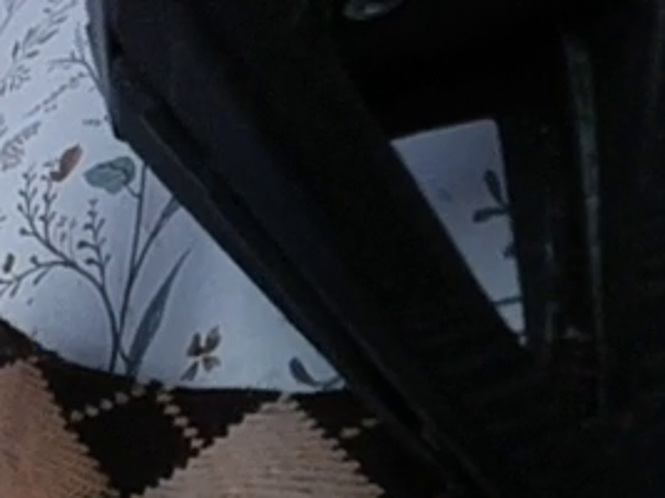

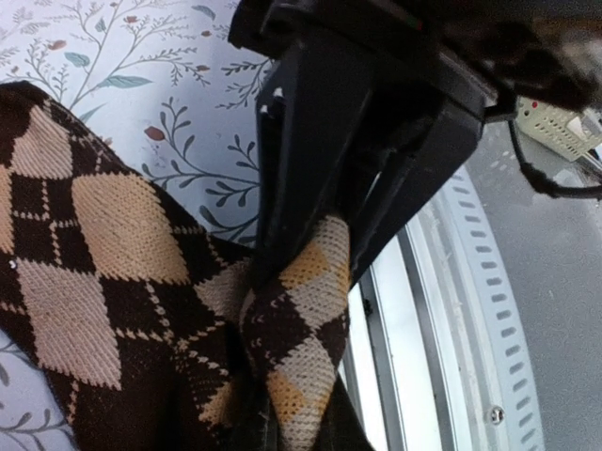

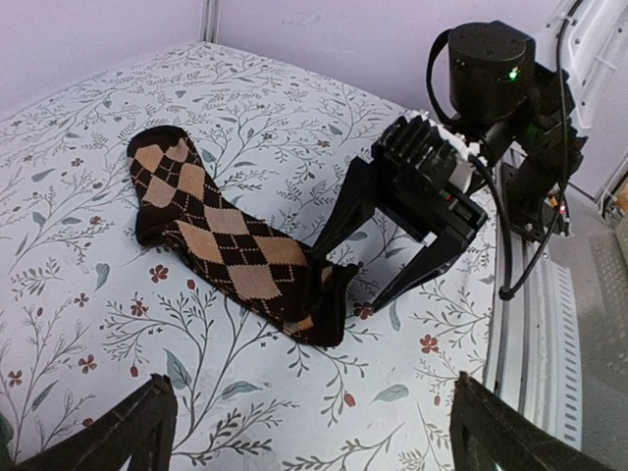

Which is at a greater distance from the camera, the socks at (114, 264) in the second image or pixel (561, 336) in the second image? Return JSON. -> {"value": "pixel (561, 336) in the second image"}
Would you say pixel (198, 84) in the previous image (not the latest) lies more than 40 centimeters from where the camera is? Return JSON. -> {"value": false}
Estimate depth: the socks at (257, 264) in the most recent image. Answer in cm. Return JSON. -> {"value_cm": 26}
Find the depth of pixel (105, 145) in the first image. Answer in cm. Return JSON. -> {"value_cm": 23}
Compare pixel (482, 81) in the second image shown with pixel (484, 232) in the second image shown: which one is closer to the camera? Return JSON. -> {"value": "pixel (482, 81) in the second image shown"}
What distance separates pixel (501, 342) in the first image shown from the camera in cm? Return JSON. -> {"value_cm": 8}
